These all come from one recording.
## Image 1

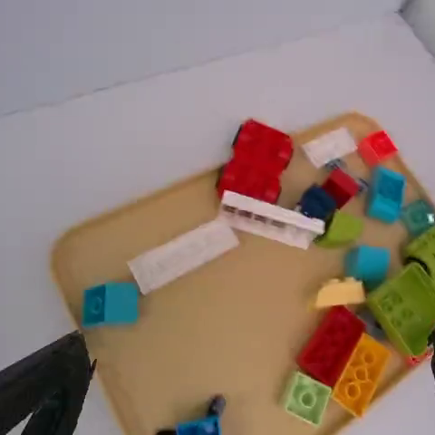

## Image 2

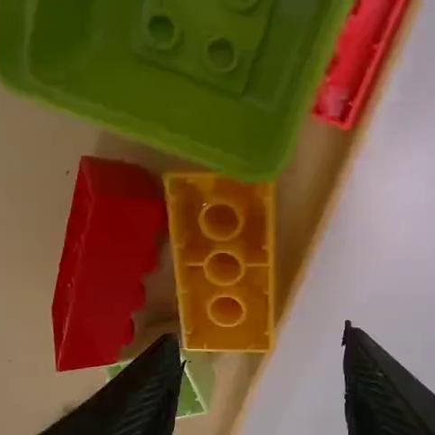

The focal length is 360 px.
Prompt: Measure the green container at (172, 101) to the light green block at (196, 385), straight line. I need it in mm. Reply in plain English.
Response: ~101 millimetres

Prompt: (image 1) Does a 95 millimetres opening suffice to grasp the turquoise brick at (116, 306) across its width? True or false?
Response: True.

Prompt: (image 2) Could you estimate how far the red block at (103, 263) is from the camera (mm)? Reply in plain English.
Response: Approximately 109 millimetres.

